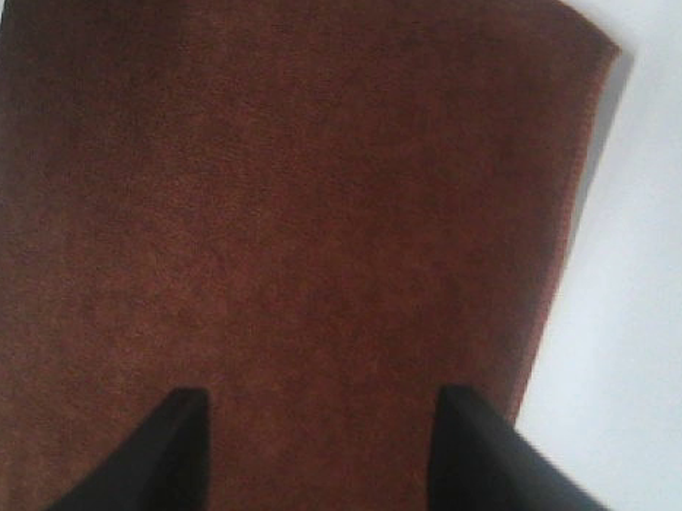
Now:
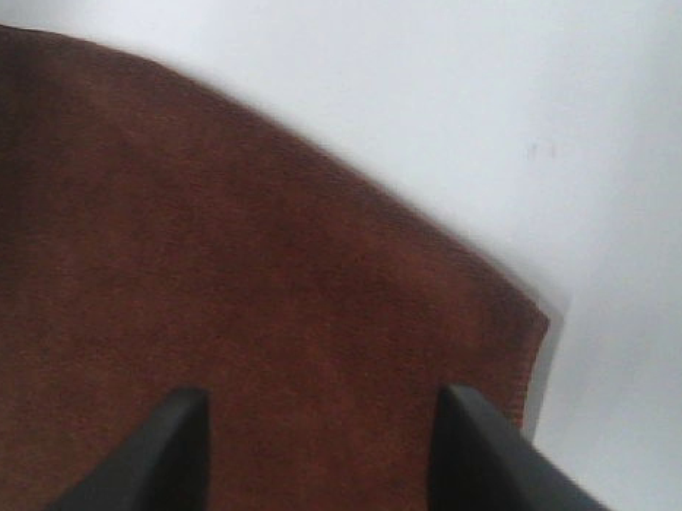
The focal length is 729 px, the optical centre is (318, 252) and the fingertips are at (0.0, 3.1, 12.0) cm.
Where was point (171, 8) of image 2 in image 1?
out of view
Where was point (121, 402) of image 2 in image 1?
[262, 139]
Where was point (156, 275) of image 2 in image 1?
[294, 39]
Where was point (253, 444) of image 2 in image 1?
[368, 169]
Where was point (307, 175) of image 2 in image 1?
out of view
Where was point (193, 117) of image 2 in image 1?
out of view
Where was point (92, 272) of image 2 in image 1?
[242, 39]
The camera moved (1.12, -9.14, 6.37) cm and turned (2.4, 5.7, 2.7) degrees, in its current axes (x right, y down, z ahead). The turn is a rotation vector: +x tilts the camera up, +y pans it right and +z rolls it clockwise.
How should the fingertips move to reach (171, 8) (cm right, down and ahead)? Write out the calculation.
In image 1: out of view, so can't triangulate
Depth by eye ≈ 27.8 cm
Right of the camera = (x − centre x) × depth ÷ focal length = (171 − 318) × 27.8 ÷ 729 = -5.6 cm
Down from the camera = (y − centre y) × depth ÷ focal length = (8 − 252) × 27.8 ÷ 729 = -9.3 cm
From the fingertips = (right, down, depth) − fingertips = (-5.6, -9.3, 27.8) − (0.0, 3.1, 12.0) = (-5.6, -12.4, 15.8) cm
Between the fingers? no
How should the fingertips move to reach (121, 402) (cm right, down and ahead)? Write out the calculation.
In image 1: (262, 139)
Lens distortion: small
Corrected for the turn = (262, 139) rotated by (-2.4, -5.7, -2.7) degrees = (184, 173)
Shift in y = 173 − 402 = -229 px
Pixels from centre = 173 − 252 = -79 px
Depth = (focal length × move down − pixels from centre × move ahead) ÷ shift = (729 × (-9.14) − (-79) × 6.37) ÷ (-229) = (-6663.06 − (-503.23)) ÷ (-229) = -6159.83 ÷ (-229) = 26.9 cm
Right of the camera = (x − centre x) × depth ÷ focal length = (121 − 318) × 26.9 ÷ 729 = -7.3 cm
Down from the camera = (y − centre y) × depth ÷ focal length = (402 − 252) × 26.9 ÷ 729 = 5.5 cm
From the fingertips = (right, down, depth) − fingertips = (-7.3, 5.5, 26.9) − (0.0, 3.1, 12.0) = (-7.3, 2.4, 14.9) cm
Between the fingers? no
